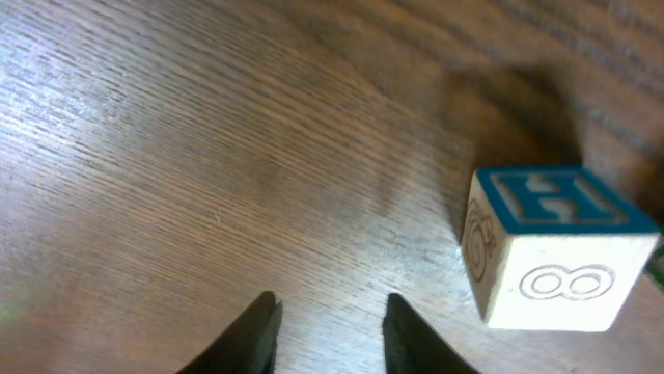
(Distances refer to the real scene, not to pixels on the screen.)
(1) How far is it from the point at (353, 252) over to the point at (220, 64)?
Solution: 7.1 cm
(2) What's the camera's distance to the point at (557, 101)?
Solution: 8.4 cm
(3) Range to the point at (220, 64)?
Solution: 8.7 cm
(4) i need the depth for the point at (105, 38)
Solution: 8.7 cm
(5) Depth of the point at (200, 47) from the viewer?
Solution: 8.6 cm
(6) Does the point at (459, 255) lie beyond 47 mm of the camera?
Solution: Yes
